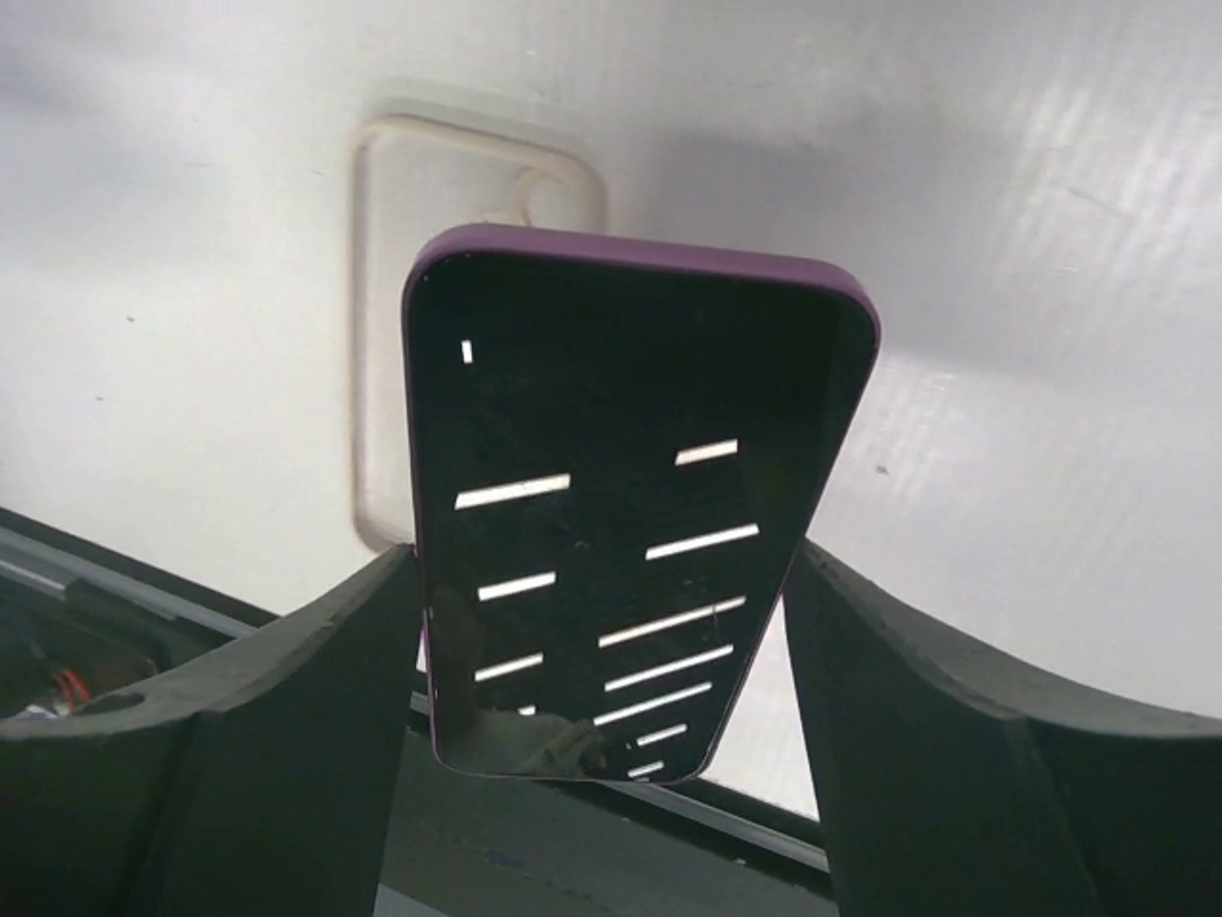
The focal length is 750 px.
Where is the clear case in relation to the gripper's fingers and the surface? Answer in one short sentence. The clear case is lying on the pale surface, beyond the gripper's fingers.
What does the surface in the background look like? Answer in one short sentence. It is a smooth, whitish surface with a few small dark specks and some faint reflections.
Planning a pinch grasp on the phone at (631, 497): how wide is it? 2.8 inches.
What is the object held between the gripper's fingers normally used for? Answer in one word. Communication
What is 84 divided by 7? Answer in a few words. It is 12.
